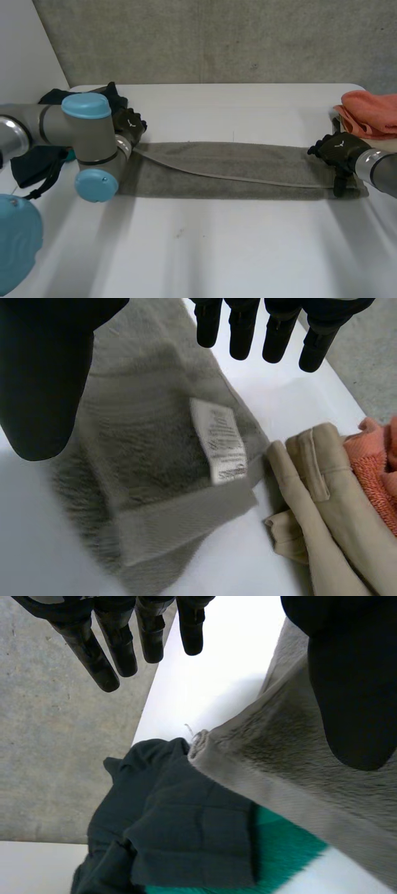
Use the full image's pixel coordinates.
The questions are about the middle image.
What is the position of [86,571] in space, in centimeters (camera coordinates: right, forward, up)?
(-5.4, 11.8, -6.2)

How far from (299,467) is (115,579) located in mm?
147

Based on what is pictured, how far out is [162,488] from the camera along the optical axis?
0.147 meters

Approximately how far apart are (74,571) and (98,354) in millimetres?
127

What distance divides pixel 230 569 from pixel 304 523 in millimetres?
60

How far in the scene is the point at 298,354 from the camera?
39.7 centimetres

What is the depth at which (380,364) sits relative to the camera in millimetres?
469

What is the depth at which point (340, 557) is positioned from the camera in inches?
6.29

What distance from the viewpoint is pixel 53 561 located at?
0.371ft

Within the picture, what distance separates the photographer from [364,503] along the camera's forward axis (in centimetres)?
16.1

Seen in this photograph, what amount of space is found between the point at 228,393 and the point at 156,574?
161 mm

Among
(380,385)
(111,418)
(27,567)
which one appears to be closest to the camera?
(27,567)

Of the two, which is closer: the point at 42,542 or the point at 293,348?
the point at 42,542

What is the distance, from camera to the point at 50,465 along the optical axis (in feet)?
0.409

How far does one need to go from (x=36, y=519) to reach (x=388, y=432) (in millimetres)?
293

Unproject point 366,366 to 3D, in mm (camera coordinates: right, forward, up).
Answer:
(340, 484, 158)

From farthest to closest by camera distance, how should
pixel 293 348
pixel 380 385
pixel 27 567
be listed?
pixel 380 385
pixel 293 348
pixel 27 567

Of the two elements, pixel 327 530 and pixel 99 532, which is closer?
pixel 99 532

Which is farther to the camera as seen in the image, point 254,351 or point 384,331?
point 384,331

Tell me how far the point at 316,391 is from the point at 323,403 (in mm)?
22

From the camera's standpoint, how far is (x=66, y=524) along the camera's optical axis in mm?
120

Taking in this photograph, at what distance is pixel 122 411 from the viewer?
15.2 centimetres

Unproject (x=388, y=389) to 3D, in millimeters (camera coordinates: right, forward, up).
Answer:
(376, 474, 110)
